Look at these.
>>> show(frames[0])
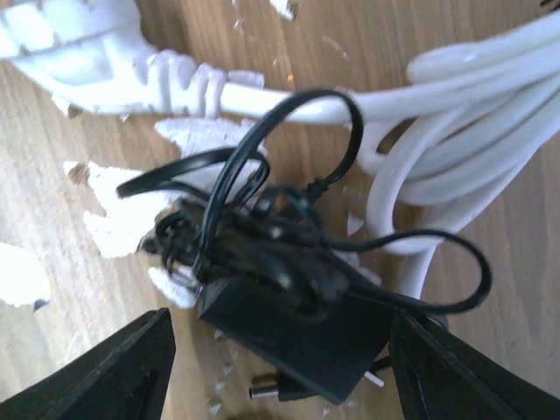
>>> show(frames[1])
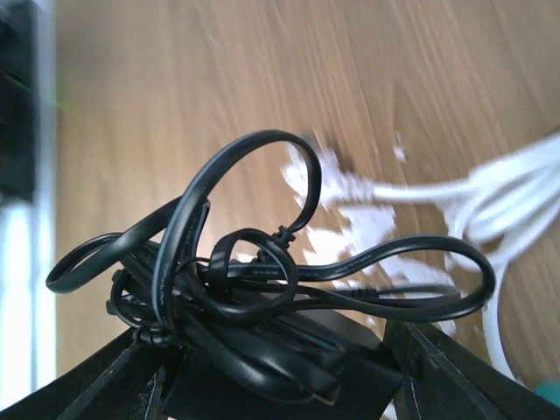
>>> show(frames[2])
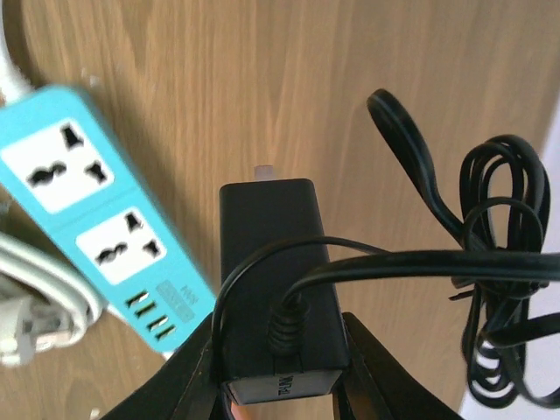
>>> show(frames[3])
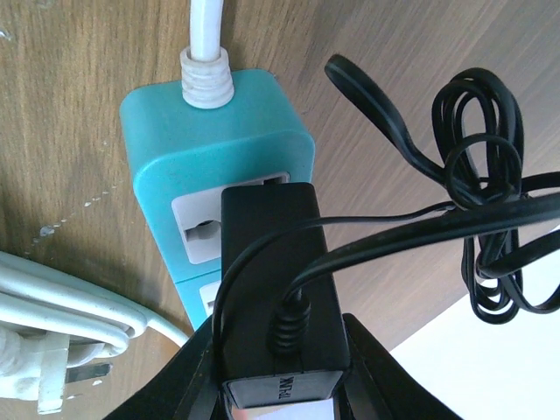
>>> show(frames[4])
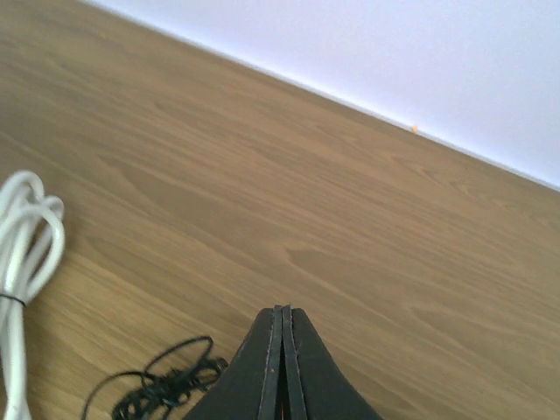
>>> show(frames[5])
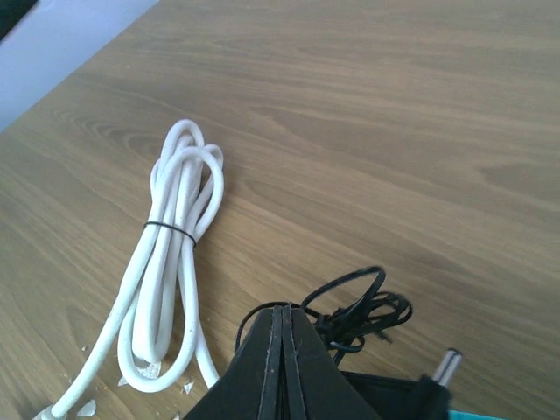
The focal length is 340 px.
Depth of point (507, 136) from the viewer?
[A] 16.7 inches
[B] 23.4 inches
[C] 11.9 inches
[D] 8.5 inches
D
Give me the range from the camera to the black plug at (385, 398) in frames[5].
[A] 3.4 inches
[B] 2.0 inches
A
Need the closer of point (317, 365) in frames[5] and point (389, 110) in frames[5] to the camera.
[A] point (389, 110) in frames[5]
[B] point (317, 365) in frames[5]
B
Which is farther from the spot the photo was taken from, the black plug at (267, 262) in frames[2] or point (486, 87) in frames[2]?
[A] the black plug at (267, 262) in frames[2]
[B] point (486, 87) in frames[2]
B
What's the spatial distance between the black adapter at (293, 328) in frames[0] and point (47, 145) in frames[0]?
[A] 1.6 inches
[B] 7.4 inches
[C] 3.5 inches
C
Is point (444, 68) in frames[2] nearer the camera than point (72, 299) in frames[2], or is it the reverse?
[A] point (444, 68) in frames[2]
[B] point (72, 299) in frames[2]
B
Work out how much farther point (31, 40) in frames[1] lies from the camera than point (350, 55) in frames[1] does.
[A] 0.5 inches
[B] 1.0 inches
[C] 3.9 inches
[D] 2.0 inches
D
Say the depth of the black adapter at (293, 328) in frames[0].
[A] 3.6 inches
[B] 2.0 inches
A
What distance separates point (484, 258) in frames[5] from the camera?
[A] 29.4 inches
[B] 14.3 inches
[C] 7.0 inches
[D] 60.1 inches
C
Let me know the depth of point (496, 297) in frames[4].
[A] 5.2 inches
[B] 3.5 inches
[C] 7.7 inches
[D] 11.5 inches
D
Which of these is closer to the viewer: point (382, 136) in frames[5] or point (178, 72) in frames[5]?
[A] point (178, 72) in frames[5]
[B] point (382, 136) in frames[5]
B
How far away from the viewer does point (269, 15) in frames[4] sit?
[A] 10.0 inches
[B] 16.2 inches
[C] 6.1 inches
B
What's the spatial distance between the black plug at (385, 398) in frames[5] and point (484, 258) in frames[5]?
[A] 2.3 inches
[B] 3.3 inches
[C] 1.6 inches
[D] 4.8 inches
D
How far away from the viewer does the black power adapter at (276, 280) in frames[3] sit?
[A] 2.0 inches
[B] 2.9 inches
B
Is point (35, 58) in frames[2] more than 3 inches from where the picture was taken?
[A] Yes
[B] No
A
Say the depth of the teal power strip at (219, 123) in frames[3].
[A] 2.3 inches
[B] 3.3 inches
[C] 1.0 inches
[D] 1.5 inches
B
